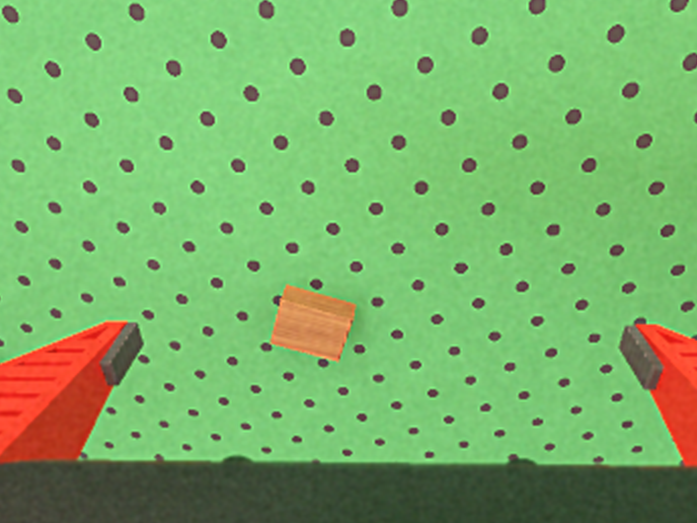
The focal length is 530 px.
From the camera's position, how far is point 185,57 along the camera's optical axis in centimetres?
17.8

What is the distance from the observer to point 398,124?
0.594 feet

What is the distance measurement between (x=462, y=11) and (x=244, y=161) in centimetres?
8.7

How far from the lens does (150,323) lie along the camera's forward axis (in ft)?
0.762

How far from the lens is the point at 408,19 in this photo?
0.544ft

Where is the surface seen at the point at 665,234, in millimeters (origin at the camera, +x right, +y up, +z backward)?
(117, 9, -190)

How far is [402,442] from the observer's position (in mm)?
254

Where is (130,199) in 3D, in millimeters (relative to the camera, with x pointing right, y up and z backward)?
(-81, 22, -204)

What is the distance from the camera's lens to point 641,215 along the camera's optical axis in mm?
188

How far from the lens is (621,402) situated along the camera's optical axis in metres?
0.229

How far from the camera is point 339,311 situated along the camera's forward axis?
0.686 ft

